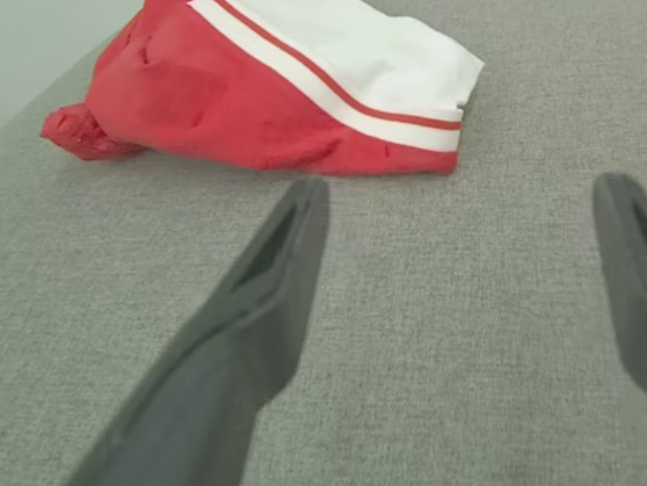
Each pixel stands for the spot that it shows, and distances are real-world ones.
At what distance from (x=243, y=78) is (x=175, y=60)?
0.028 m

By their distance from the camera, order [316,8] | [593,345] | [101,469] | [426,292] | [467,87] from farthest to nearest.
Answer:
[316,8] > [467,87] > [426,292] > [593,345] > [101,469]

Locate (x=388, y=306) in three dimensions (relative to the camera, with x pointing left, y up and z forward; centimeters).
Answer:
(-2.3, -2.2, 23.6)

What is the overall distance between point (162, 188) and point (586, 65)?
0.215 meters

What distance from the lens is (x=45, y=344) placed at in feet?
0.861

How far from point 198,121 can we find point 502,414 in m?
0.169

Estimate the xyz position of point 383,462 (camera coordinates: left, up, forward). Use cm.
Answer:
(-1.8, -6.5, 20.1)

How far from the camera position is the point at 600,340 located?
0.207 m

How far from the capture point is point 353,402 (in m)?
0.216

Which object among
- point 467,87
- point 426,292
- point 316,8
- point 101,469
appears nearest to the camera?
point 101,469

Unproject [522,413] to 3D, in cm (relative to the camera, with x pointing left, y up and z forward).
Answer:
(-6.1, -5.3, 19.9)

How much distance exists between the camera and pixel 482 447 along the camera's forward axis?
0.196m

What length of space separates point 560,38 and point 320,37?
141 millimetres

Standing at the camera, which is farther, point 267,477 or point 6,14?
point 6,14

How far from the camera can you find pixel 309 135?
0.284 meters

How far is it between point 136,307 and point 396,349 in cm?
10.2

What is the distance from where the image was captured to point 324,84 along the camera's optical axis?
282 mm

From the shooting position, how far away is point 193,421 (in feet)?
0.244

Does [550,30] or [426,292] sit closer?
[426,292]

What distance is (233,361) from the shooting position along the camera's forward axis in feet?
0.270

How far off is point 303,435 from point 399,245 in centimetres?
7.9

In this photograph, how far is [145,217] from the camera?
0.987 ft

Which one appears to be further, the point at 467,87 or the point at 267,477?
the point at 467,87
